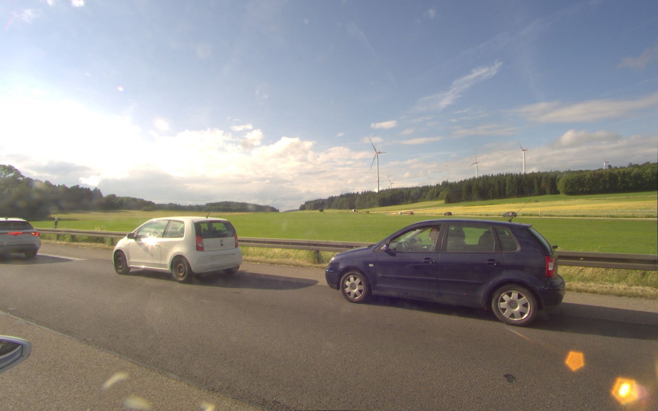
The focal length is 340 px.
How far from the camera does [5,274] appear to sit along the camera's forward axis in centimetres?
850

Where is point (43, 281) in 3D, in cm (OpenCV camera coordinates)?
(-655, 153, 771)

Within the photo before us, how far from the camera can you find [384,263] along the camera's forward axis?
18.0 feet

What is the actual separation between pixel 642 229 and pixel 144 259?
60.0 m

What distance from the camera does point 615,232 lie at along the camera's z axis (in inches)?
1652

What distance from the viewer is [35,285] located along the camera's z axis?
717 cm

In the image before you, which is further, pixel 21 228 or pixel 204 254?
pixel 21 228

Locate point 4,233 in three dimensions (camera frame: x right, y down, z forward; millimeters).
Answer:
(-10991, 703, 11400)

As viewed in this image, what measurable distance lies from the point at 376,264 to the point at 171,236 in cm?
508

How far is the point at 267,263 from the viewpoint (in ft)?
35.3

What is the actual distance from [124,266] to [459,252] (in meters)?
8.00

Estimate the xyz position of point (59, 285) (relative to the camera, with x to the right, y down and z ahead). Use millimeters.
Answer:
(-5773, 1506, 7189)

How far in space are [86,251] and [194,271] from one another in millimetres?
10012

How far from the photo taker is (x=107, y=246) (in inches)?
613

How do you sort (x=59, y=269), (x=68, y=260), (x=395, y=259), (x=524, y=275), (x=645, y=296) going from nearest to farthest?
(x=524, y=275), (x=395, y=259), (x=645, y=296), (x=59, y=269), (x=68, y=260)

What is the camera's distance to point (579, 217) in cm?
7872

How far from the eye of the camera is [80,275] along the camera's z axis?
27.5 ft

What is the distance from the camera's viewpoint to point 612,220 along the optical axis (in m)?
62.8

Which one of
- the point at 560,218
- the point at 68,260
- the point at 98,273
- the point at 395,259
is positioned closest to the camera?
the point at 395,259

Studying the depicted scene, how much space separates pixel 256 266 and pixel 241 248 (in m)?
1.73

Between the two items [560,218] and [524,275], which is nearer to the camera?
[524,275]

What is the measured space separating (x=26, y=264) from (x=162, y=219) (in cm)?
580

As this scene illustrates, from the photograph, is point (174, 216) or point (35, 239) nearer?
point (174, 216)
